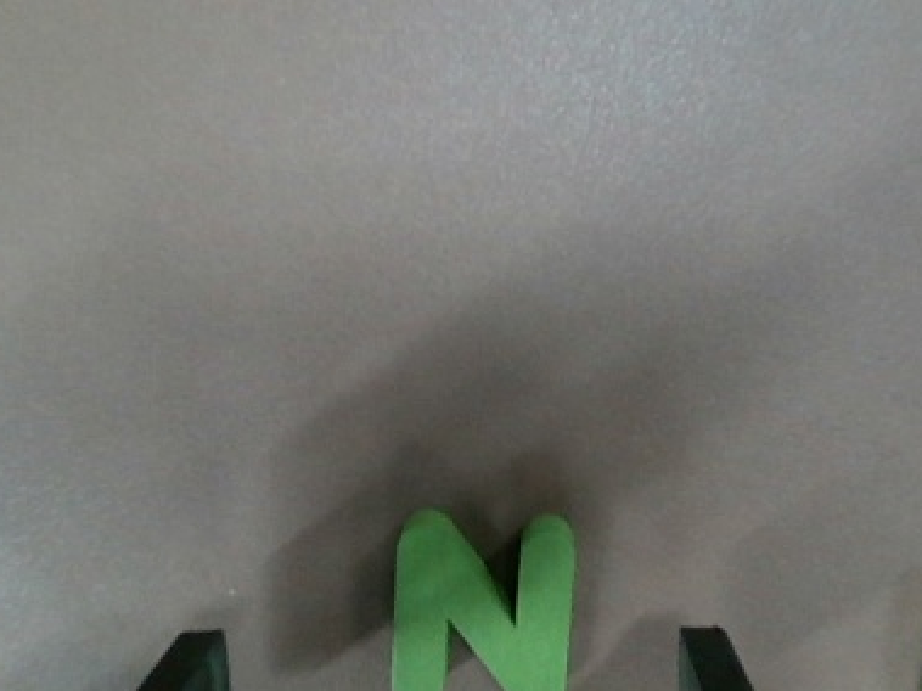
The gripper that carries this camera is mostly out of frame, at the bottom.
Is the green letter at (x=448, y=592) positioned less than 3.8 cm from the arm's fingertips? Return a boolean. true
